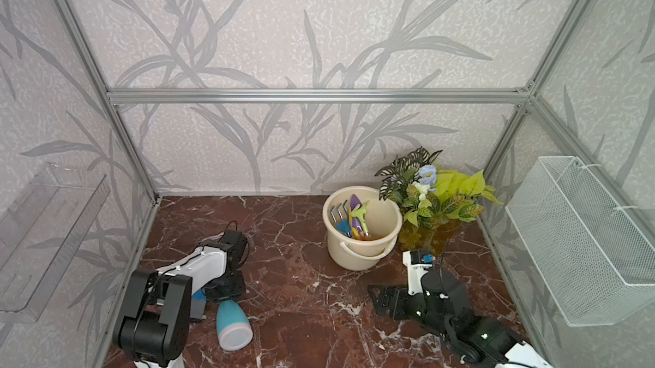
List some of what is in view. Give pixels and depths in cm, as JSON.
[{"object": "purple trowel pink handle", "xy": [355, 202], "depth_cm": 101.4}, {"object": "cream plastic bucket", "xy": [363, 224], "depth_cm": 101.2}, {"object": "blue fork yellow handle", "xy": [342, 225], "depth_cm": 100.7}, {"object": "potted green plant", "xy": [430, 198], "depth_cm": 91.6}, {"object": "white wire mesh basket", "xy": [599, 271], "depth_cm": 62.1}]
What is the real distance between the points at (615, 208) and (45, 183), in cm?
122.4
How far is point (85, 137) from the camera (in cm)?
90.6
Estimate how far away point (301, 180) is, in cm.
123.4
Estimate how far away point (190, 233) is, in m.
1.127
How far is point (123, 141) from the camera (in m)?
1.051
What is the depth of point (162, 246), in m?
1.091
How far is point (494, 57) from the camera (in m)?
0.908
